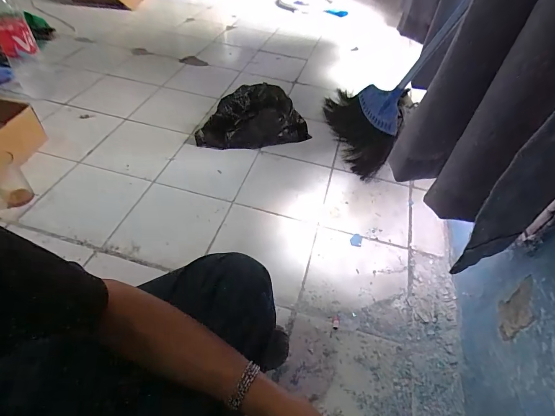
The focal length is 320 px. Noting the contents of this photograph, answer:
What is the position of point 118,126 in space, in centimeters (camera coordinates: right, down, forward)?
(-45.5, -23.4, 91.5)

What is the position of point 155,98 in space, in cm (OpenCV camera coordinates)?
(-38.8, -34.9, 101.5)

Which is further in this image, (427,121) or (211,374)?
(427,121)

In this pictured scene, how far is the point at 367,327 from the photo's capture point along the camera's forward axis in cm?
56.8

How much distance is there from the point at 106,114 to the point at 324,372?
87.5cm

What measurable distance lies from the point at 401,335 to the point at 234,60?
1241 millimetres

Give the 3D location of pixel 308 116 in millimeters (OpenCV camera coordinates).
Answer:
(101, -293, 1025)

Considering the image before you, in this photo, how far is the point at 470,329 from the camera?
1.792 feet

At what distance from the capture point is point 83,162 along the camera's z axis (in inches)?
30.85

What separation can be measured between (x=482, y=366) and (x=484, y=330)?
5.5cm

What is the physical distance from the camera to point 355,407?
1.574 feet

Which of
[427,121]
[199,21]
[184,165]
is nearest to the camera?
[427,121]

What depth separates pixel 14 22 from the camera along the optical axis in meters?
0.792

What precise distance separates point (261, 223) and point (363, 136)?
0.416 metres

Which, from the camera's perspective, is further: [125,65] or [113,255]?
[125,65]

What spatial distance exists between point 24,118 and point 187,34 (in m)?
0.938

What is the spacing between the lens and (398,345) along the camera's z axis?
1.800 feet

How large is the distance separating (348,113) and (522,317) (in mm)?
706

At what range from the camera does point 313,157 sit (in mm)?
878

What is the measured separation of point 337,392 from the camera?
1.611 ft

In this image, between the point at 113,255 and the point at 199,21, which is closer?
the point at 113,255

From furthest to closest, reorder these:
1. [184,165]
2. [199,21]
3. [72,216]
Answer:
[199,21]
[184,165]
[72,216]

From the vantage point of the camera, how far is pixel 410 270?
0.657 metres
